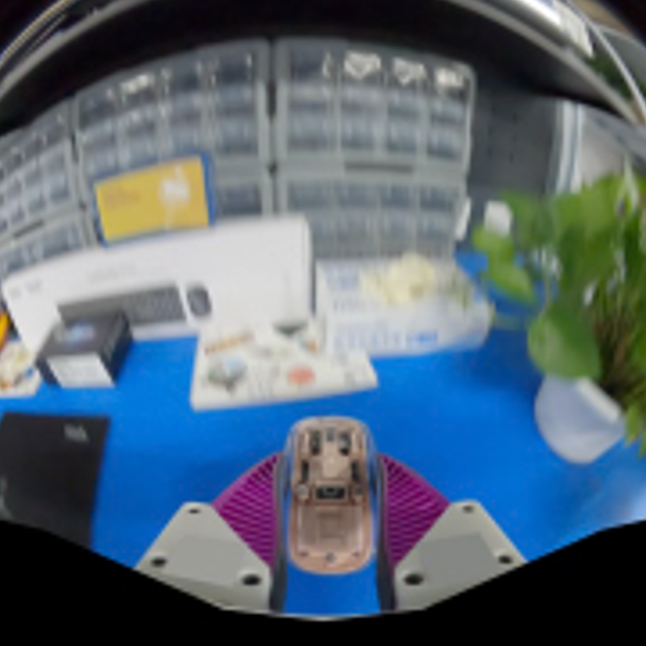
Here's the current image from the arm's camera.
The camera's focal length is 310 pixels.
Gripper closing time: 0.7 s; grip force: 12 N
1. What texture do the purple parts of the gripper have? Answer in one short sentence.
They are covered in fine parallel ridges.
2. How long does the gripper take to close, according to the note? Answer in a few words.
0.7 s
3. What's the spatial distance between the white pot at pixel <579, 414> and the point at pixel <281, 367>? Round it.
13 inches
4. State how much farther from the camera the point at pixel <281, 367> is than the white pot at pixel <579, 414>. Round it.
6 inches
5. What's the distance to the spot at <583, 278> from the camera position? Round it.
7 inches
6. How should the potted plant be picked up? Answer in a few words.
By the pot, keeping it upright.
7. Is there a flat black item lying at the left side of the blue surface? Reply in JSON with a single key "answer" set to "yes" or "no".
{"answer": "yes"}
